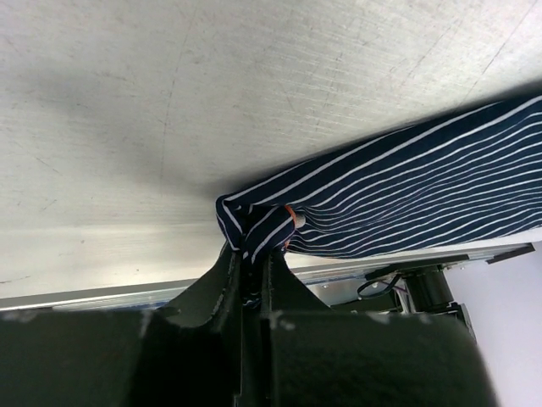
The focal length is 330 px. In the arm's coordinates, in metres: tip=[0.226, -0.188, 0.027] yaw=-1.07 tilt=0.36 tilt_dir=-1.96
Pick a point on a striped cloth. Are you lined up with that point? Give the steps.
Striped cloth: at (452, 178)
Going straight down, the gripper lands at: (250, 210)
Offset right in the picture ≈ 0.087 m
Offset up in the picture ≈ 0.019 m
Picture right, in the arm's axes = (cos(yaw), sin(yaw)) = (cos(-1.07), sin(-1.07)) = (0.480, -0.877)
Picture up, in the arm's axes = (-sin(yaw), cos(yaw)) = (0.877, 0.480)
Move = offset right × picture right + offset up × picture up = 0.087 × (0.480, -0.877) + 0.019 × (0.877, 0.480) = (0.058, -0.067) m
Target = tip + move = (0.226, -0.188) + (0.058, -0.067) = (0.284, -0.255) m
Distance to move = √(0.058² + (-0.067)²) = 0.089 m
Lined up (within 0.02 m)? 0.089 ≥ 0.02, so no
